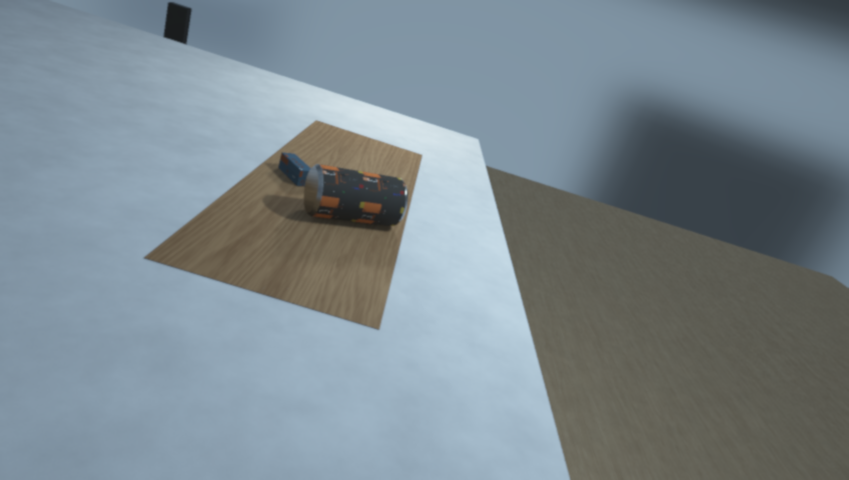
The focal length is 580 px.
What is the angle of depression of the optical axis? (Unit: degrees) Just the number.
22
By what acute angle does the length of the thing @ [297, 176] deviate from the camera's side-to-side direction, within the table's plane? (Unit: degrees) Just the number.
53
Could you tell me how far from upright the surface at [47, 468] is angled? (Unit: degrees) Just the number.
90
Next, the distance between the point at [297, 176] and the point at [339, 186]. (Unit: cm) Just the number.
12.6
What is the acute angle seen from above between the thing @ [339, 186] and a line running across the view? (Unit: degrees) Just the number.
23
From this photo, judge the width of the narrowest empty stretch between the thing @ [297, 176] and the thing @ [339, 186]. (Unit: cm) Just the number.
5.6
